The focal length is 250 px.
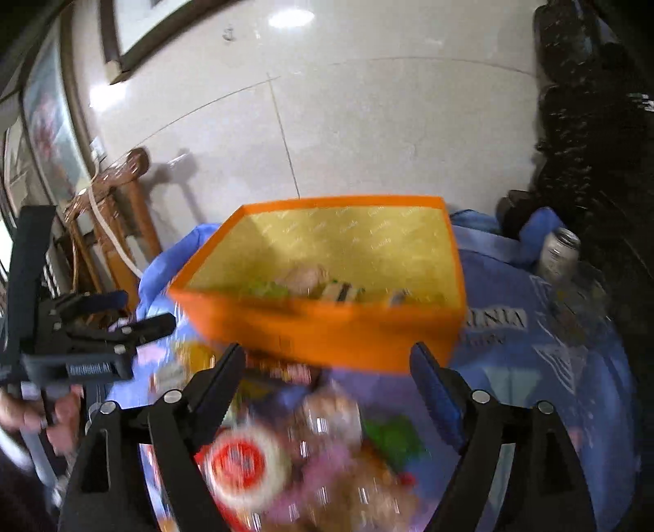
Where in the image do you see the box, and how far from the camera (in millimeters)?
(327, 332), 228 millimeters

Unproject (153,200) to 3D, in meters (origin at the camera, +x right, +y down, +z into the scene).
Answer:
(-0.514, -0.229, 0.586)

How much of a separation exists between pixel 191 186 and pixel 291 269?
0.382m

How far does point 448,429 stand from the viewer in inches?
2.60

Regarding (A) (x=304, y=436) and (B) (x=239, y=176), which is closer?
(A) (x=304, y=436)

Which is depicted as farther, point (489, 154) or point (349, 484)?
point (489, 154)

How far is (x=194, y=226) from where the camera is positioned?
24.43 inches

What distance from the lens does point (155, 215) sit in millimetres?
625

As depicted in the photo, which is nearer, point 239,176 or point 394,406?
point 394,406

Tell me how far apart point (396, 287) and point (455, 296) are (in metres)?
0.161

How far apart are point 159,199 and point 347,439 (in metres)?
0.732

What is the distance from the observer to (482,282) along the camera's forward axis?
323 mm

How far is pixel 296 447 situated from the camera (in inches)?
6.57

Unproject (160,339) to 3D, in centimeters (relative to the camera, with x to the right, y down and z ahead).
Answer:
(-12.2, 4.4, 14.9)

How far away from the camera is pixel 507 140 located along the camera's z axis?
0.304 metres

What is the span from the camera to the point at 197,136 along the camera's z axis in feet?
1.414

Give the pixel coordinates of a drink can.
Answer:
(560,254)

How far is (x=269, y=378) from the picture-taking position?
0.282 metres

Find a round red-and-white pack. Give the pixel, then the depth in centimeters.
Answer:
[241, 458], 15.5 centimeters

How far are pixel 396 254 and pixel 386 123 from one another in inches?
8.81
